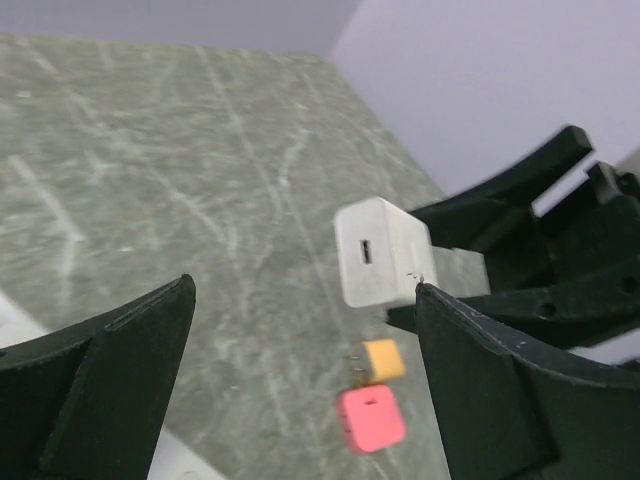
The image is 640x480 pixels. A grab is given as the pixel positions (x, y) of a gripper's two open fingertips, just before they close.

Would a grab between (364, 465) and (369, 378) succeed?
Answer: No

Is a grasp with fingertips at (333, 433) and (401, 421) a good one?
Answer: Yes

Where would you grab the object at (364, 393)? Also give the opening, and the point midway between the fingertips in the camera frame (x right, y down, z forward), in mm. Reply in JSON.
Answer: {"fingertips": [[346, 371], [381, 456]], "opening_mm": 84, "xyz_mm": [44, 168, 387]}

